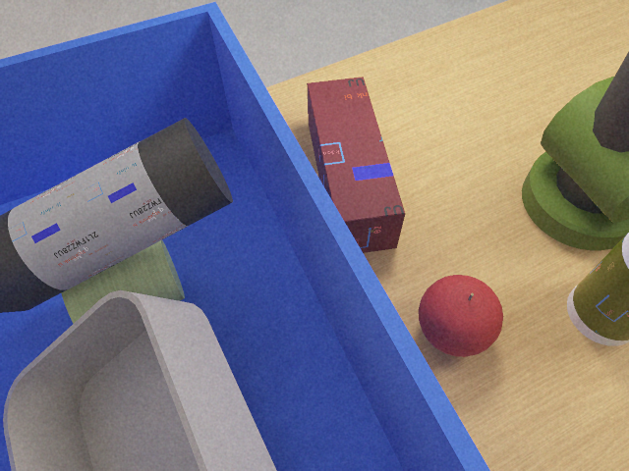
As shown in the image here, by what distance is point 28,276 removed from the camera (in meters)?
0.363

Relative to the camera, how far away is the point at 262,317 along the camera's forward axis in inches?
19.65

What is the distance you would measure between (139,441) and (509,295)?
14.92 inches

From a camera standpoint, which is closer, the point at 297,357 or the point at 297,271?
the point at 297,357

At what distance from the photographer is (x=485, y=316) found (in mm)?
428

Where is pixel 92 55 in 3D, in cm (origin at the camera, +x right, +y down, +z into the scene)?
(-21.9, -17.8, 48.4)

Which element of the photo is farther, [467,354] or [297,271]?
[297,271]

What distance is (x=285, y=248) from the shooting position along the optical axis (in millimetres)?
542

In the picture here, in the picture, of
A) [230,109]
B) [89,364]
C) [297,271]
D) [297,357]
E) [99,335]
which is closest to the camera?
[99,335]

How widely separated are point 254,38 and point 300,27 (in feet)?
0.592

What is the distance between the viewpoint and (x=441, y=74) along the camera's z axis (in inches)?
27.38

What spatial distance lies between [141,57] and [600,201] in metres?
0.483

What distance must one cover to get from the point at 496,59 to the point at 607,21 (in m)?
0.206

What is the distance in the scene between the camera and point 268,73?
1713 mm

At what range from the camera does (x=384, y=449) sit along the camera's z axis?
431 mm

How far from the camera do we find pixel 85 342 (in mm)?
399

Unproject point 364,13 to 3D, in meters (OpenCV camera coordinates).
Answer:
(0.191, -0.857, 1.890)
